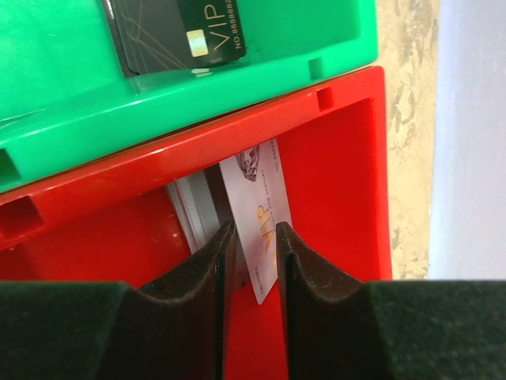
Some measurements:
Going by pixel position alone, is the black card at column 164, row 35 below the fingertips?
no
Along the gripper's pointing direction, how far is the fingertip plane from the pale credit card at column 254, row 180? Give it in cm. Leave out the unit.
1.9
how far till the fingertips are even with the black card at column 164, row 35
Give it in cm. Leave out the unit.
5.7
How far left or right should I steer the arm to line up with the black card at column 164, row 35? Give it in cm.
4.0 left
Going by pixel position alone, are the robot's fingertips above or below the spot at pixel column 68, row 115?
below
